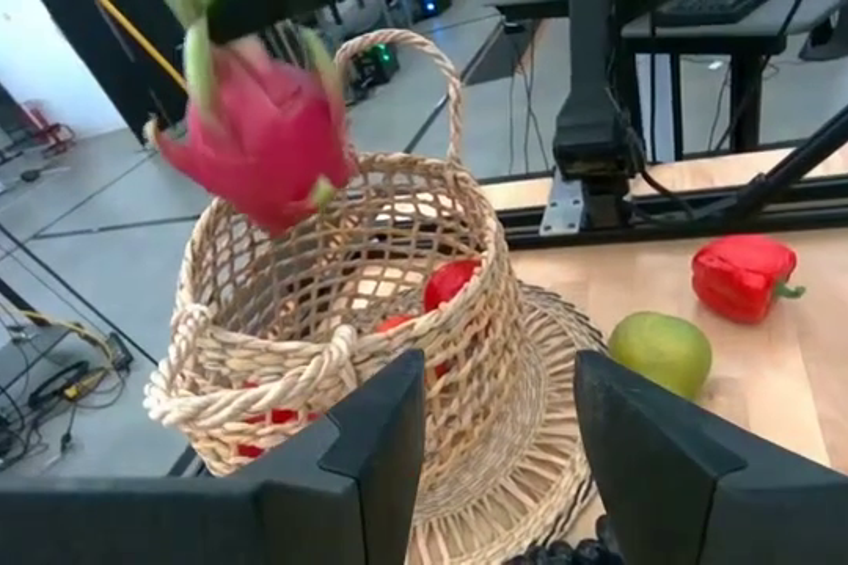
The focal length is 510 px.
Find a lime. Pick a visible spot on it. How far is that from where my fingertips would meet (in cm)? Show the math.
Where the fingertips would meet: pixel (500, 376), depth ≈ 11.0 cm
Lime: pixel (660, 346), depth ≈ 39.8 cm
Ahead = object depth - fingertip depth = 39.8 - 11.0 = 28.8 cm
Right of the fingertips ≈ 15.2 cm
Down from the fingertips ≈ 2.7 cm
Straight-line distance = √(ahead² + right² + down²) = √(28.8² + 15.2² + 2.7²) = 32.7 cm
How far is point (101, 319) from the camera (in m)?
2.67
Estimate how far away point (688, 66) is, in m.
2.67
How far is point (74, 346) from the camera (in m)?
2.54
